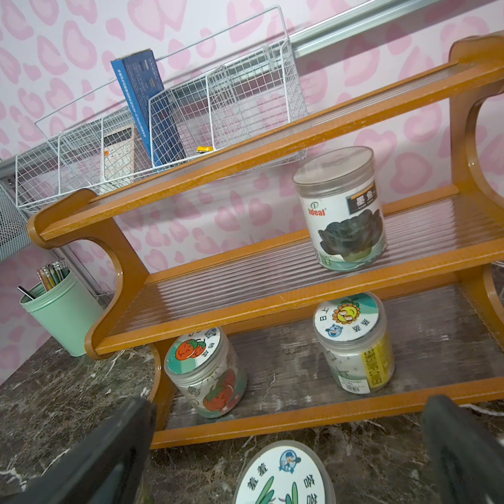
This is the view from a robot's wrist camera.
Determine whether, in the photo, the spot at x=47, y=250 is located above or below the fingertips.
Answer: Above.
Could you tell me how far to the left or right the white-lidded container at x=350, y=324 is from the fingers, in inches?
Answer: Right: 2.9 in.
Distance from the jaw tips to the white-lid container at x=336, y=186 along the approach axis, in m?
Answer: 0.198 m.
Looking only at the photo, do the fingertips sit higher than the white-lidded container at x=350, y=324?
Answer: No.
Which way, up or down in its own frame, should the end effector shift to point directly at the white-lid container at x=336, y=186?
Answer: Up.
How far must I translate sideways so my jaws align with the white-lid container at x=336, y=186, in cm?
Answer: Right: 4.6 cm.
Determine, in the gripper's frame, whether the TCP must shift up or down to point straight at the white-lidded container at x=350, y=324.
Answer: Down.
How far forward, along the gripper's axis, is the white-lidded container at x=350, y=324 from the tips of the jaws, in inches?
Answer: 7.5 in.
